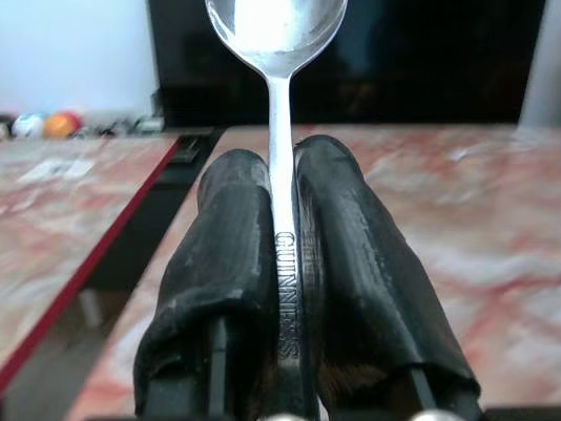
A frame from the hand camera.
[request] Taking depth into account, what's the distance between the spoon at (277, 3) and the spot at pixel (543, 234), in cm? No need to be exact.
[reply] Approximately 41 cm
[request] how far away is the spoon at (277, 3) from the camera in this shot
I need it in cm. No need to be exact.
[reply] Approximately 12 cm
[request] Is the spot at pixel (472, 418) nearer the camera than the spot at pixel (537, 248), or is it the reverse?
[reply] The spot at pixel (472, 418)
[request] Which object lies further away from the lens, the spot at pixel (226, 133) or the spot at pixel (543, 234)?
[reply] The spot at pixel (226, 133)
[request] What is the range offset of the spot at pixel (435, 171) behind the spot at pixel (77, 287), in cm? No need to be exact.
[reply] Approximately 21 cm
